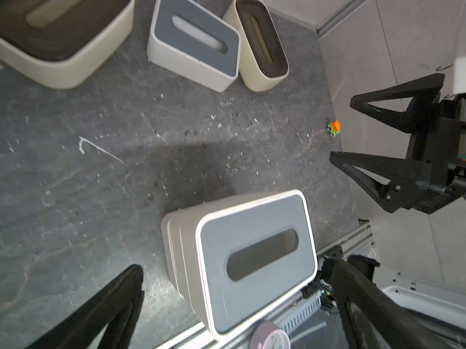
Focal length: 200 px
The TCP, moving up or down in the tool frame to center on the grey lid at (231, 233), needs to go 80 mm down.
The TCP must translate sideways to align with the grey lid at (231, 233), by 9 mm to the left.
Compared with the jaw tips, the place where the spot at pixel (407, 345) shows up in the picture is lower.
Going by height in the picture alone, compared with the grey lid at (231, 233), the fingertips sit lower.
